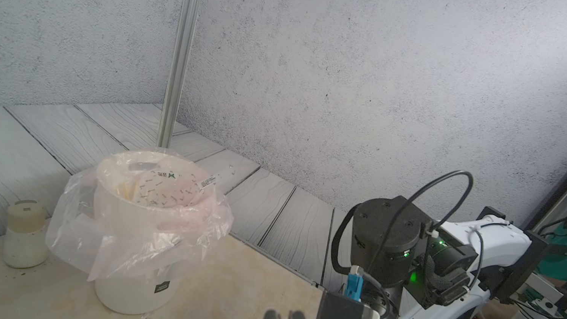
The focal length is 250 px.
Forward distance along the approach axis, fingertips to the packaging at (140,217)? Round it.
25 cm.
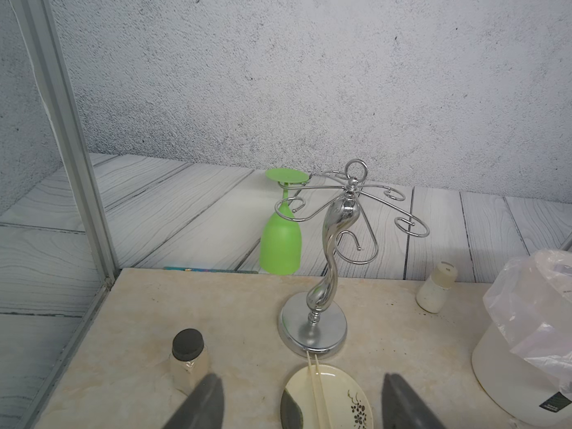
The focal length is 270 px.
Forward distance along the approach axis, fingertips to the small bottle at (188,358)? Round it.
21 cm.
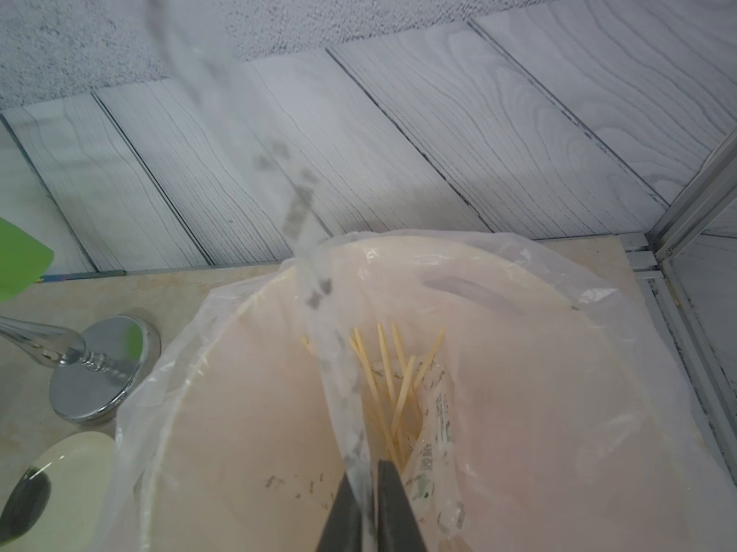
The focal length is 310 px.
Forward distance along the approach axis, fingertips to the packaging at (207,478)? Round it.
3 cm.
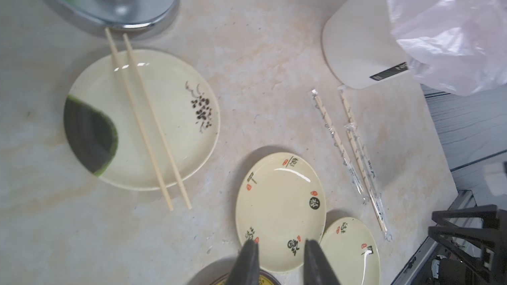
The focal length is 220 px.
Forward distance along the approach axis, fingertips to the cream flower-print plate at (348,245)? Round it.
19 cm.
